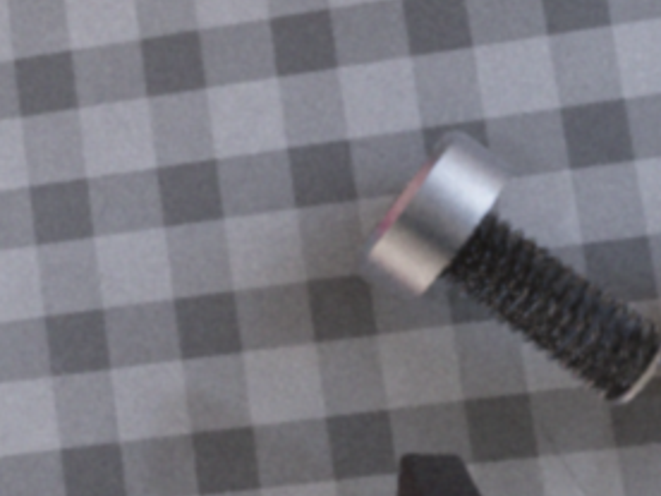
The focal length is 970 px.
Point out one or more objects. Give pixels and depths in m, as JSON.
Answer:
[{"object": "bolt", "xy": [506, 271], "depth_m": 0.166}]

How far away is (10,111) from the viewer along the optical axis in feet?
0.609

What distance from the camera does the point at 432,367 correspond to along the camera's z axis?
0.185 meters

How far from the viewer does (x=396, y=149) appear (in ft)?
0.612

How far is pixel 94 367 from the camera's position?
185 millimetres

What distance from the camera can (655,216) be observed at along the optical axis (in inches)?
7.35

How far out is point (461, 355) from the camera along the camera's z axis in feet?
0.609

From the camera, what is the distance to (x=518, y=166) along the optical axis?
187 millimetres
